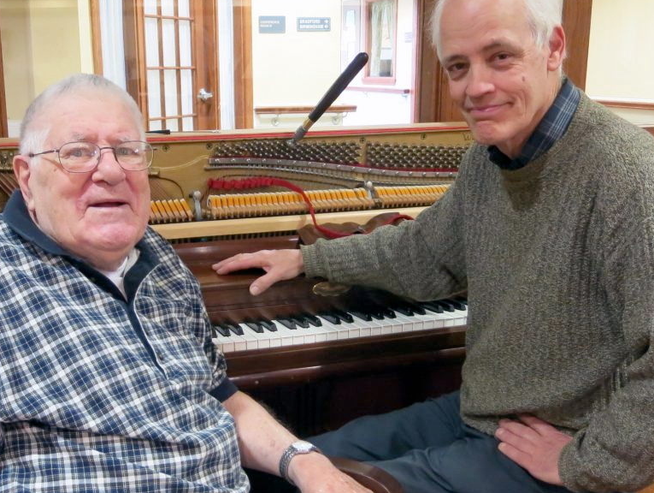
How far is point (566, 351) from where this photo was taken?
147 cm

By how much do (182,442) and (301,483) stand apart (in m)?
0.24

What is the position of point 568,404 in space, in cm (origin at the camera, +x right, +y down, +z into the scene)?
(47, 30, 151)

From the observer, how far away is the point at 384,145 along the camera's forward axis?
227cm

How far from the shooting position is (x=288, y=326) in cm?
187

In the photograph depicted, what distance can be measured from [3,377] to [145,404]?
0.71ft

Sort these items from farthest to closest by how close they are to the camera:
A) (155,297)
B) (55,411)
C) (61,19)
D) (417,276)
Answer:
1. (61,19)
2. (417,276)
3. (155,297)
4. (55,411)

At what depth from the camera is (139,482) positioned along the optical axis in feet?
4.01

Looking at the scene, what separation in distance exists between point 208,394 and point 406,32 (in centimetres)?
541

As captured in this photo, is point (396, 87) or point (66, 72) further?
point (396, 87)

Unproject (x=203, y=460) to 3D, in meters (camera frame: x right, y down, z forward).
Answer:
(-0.20, 0.35, 1.30)

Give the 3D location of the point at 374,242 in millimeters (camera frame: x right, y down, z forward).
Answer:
(114, -9, 1897)

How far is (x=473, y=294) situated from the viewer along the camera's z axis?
168 centimetres

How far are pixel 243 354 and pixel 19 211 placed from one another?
0.62 m

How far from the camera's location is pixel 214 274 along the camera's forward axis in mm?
1871

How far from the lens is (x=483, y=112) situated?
1507 mm

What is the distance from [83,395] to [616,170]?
966 millimetres

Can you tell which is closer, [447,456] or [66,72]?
[447,456]

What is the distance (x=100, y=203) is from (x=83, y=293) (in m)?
0.15

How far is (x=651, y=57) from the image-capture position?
642cm

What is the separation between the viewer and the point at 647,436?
1.30 metres

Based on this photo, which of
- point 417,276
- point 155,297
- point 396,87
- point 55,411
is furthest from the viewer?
point 396,87

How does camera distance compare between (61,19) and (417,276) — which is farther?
(61,19)
